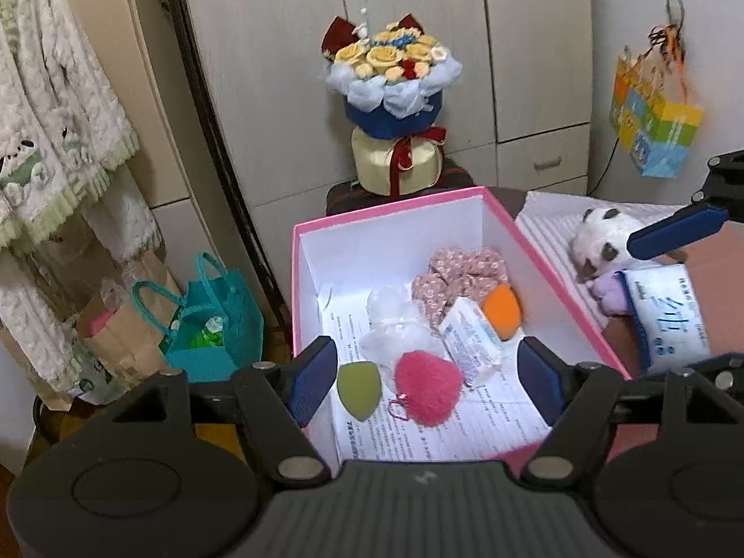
<question>Would a line sliding down from the top of the photo reach the green sponge before the blue-white tissue pack?</question>
<answer>No.</answer>
<question>Is a rightward sweep from the image centre the one that risks meeting the blue-white tissue pack?</question>
<answer>Yes.</answer>
<question>To increase the gap between the green sponge and the blue-white tissue pack by moving only the green sponge, do I sweep it left or right in the image?</question>
<answer>Left.</answer>
<question>Taking image rows numbered from the top, is the row of the green sponge minus the row of the blue-white tissue pack positive or negative?</question>
<answer>Positive.</answer>
